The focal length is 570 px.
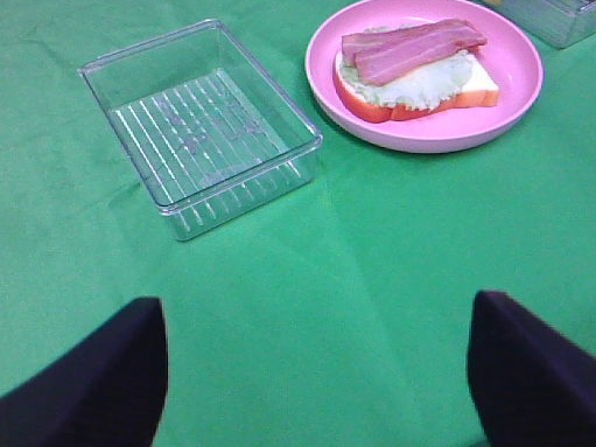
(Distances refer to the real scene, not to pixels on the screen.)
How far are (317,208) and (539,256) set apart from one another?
16.8cm

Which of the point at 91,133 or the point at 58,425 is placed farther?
the point at 91,133

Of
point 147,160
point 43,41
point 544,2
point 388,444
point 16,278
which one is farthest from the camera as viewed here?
point 43,41

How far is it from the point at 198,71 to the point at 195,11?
0.114 meters

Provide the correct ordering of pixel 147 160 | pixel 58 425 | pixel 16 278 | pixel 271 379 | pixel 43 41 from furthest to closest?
pixel 43 41 > pixel 147 160 > pixel 16 278 > pixel 271 379 > pixel 58 425

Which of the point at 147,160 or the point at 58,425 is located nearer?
the point at 58,425

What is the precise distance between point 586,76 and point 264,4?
0.342 metres

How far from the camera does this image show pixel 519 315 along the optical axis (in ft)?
0.343

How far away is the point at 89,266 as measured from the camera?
1.415 ft

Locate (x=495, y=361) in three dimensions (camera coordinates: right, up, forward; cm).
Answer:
(3.6, -2.5, 10.7)

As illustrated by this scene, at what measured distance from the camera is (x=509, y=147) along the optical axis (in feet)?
1.592

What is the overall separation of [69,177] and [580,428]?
47.1 cm

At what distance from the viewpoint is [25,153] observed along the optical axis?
1.653 feet

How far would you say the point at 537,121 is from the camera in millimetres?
502

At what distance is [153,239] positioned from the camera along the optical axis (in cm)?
44.3

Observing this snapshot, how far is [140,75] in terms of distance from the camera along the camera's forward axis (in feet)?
1.723

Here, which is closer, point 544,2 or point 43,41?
point 544,2

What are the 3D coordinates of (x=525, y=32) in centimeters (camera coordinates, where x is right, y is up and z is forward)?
(23.6, 19.9, 58.3)

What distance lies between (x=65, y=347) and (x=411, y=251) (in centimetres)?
24.6

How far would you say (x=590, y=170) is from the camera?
0.466 metres

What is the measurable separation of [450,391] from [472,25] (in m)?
0.363

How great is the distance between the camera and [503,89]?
51.6 cm

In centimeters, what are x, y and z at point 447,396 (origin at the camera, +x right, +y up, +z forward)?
(9.2, -10.6, 36.4)
